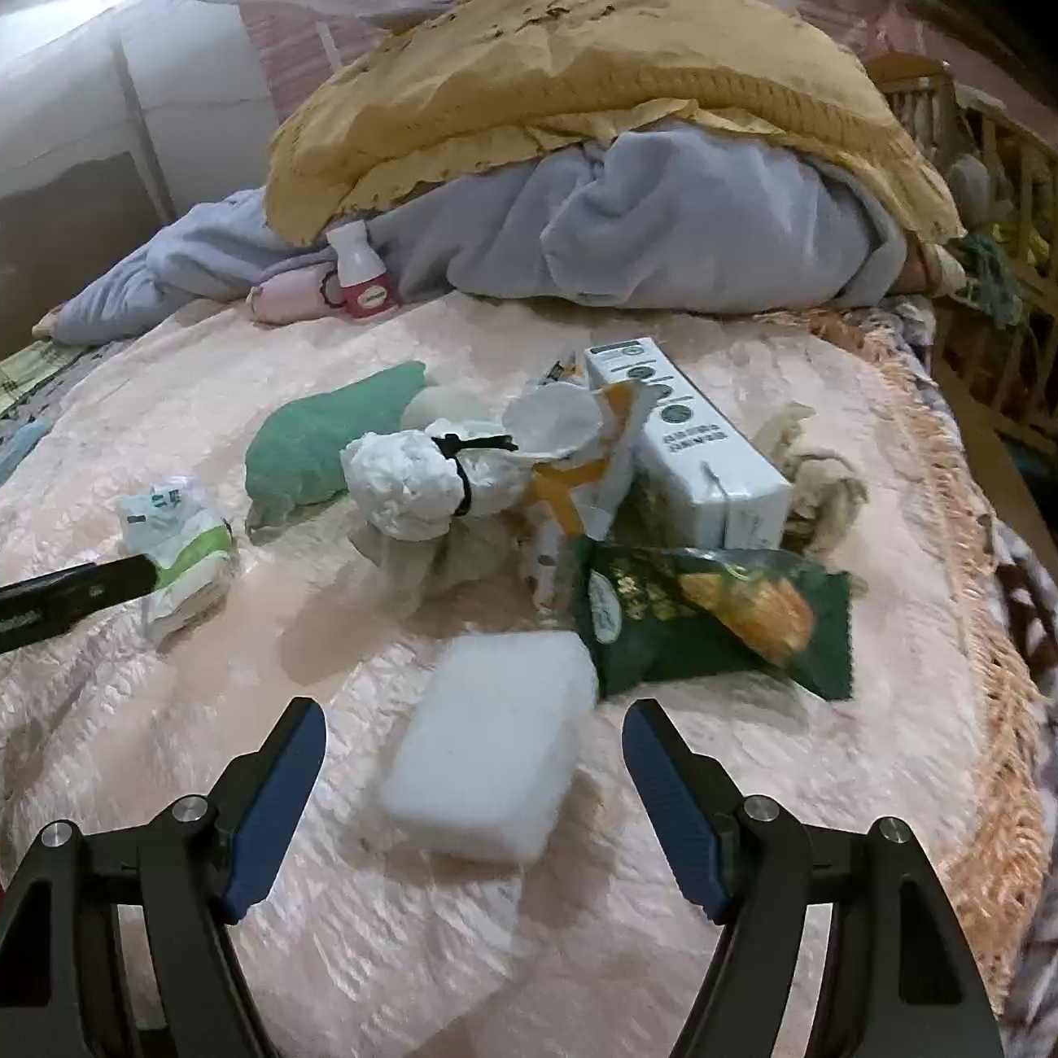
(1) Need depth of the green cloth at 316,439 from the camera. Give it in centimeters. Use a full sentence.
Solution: From the viewpoint of this photo, the green cloth at 316,439 is 24.7 cm away.
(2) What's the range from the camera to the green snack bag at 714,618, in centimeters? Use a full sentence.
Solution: The green snack bag at 714,618 appears at a camera distance of 13.0 cm.
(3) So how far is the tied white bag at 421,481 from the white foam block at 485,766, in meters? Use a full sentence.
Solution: Measured point to point, the tied white bag at 421,481 and the white foam block at 485,766 are 0.079 m apart.
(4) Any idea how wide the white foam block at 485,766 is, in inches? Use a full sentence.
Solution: Width-wise, the white foam block at 485,766 comes in at 1.7 in.
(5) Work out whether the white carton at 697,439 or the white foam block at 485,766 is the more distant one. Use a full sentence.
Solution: Of the white carton at 697,439 and the white foam block at 485,766, the camera is farther from the white carton.
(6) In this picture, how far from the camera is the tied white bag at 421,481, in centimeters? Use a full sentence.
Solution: The range from the camera to the tied white bag at 421,481 is 14.2 cm.
